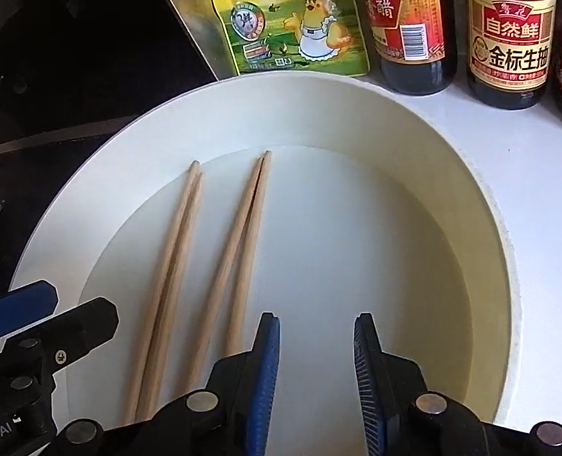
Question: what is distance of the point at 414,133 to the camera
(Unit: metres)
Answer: 0.181 metres

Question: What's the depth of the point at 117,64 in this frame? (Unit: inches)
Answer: 13.2 inches

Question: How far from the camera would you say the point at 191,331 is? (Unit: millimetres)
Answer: 221 millimetres

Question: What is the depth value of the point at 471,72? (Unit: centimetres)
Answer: 25.4 centimetres

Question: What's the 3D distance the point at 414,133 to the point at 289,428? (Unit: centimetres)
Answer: 15.7 centimetres

